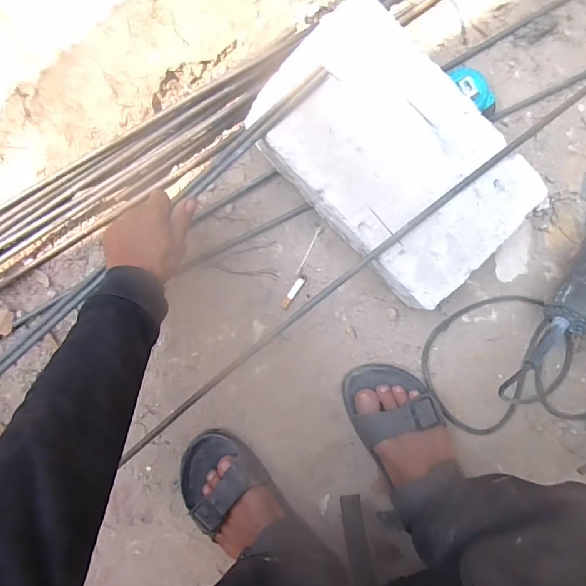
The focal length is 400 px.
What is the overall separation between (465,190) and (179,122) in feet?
1.23

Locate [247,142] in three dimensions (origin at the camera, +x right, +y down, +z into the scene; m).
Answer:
(-0.052, -0.169, 0.448)

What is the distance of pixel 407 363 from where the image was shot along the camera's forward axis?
0.55 meters

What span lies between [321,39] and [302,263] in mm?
268

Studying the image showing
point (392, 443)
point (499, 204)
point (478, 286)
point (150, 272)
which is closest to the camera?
point (150, 272)

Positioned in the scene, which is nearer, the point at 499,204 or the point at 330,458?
the point at 499,204

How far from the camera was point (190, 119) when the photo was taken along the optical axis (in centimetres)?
53.8

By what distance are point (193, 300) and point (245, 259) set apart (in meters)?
0.09

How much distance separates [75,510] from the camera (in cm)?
25.2

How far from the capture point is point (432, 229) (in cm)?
45.1

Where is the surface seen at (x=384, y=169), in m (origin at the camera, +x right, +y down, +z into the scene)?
(0.103, -0.139, 0.448)

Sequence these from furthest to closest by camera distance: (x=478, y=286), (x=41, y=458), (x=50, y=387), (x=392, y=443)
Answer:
1. (x=478, y=286)
2. (x=392, y=443)
3. (x=50, y=387)
4. (x=41, y=458)

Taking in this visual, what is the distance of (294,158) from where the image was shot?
0.45 metres

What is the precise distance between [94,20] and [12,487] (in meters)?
0.54

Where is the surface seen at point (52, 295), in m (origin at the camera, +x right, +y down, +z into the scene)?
(-0.332, 0.003, 0.548)

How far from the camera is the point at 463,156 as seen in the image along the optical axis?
0.45 meters

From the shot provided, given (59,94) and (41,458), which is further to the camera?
(59,94)

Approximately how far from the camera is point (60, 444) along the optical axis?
0.888ft

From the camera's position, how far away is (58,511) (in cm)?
24.5

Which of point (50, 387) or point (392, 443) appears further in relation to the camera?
point (392, 443)

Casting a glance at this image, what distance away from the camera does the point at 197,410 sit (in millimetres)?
555

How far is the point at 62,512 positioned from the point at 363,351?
0.39 metres

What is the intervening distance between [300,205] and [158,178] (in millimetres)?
198
